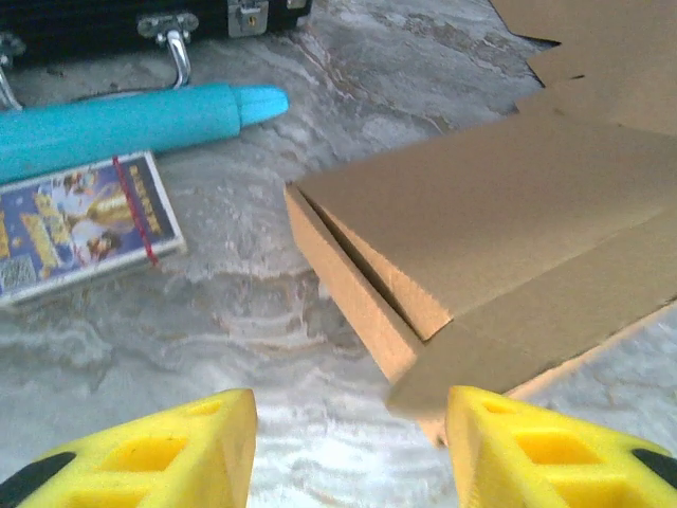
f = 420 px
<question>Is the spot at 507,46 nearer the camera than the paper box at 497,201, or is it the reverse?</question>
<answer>Should be the paper box at 497,201.</answer>
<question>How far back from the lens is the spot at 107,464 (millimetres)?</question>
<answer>It's about 62 millimeters away.</answer>
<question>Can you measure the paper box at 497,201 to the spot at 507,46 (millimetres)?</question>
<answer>Roughly 245 millimeters.</answer>
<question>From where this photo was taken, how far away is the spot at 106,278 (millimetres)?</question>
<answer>I'd estimate 215 millimeters.</answer>
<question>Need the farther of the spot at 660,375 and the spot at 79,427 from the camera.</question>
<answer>The spot at 660,375 sits farther back.</answer>
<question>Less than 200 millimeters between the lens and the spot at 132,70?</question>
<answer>nope</answer>
